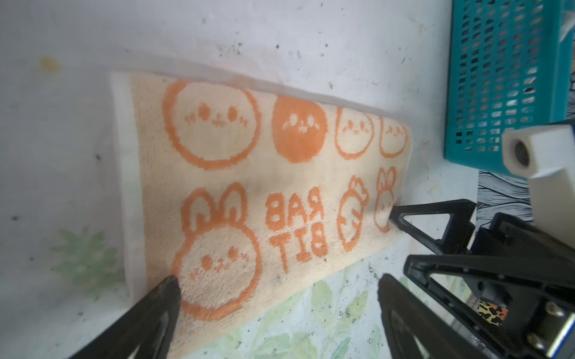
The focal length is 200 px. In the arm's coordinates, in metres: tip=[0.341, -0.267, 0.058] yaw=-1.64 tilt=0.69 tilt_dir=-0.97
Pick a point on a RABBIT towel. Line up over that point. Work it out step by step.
RABBIT towel: pixel (262, 180)
Spot straight below the gripper: (247, 259)
Gap right in the image ≈ 0.011 m
Gap up in the image ≈ 0.045 m
Image right, in the arm's axes = (cos(yaw), sin(yaw)) = (cos(-1.64), sin(-1.64)) = (-0.069, -0.998)
Image up, in the arm's axes = (-sin(yaw), cos(yaw)) = (0.998, -0.069)
Move = gap right · image right + gap up · image up = 0.011 · (-0.069, -0.998) + 0.045 · (0.998, -0.069) = (0.044, -0.014) m
New position = tip + move = (0.341, -0.267) + (0.044, -0.014) = (0.385, -0.281) m
Distance to move = √(0.044² + (-0.014)²) = 0.046 m
Lined up before the move (within 0.02 m)? 0.046 ≥ 0.02, so no
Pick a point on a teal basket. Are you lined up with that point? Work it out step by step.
Teal basket: pixel (510, 65)
Spot straight below the gripper: (247, 259)
Gap right in the image ≈ 0.333 m
Gap up in the image ≈ 0.165 m
Image right, in the arm's axes = (cos(yaw), sin(yaw)) = (cos(-1.64), sin(-1.64)) = (-0.069, -0.998)
Image up, in the arm's axes = (-sin(yaw), cos(yaw)) = (0.998, -0.069)
Move = gap right · image right + gap up · image up = 0.333 · (-0.069, -0.998) + 0.165 · (0.998, -0.069) = (0.142, -0.344) m
New position = tip + move = (0.341, -0.267) + (0.142, -0.344) = (0.483, -0.611) m
Distance to move = √(0.142² + (-0.344)²) = 0.372 m
Lined up (within 0.02 m)? 0.372 ≥ 0.02, so no
